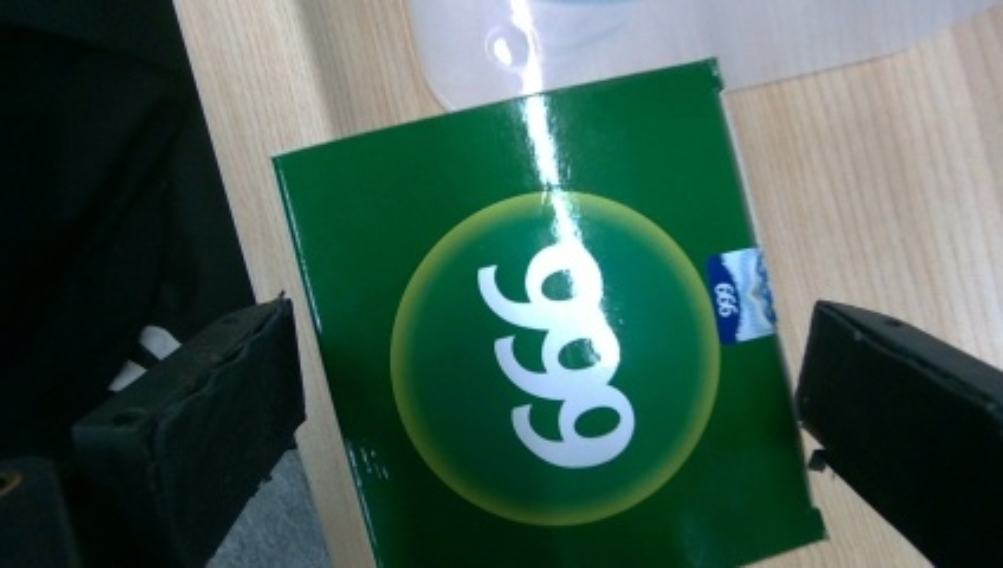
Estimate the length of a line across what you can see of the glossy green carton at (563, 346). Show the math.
Real span ≈ 7.4 cm
Opposite edges: (334, 401), (767, 298)
Span in pixels = sqrt((767 - 334)^2 + (401 - 298)^2) = 445 px
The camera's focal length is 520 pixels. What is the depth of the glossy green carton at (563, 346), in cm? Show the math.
Distance = focal length * real span / span in pixels = 520 * 7.4 / 445 = 8.6 cm
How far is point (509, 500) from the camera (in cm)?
8.3
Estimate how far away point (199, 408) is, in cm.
6.2
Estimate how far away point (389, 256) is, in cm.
8.3
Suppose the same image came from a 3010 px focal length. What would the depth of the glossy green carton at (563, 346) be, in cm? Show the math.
Distance = focal length * real span / span in pixels = 3010 * 7.4 / 445 = 50.1 cm
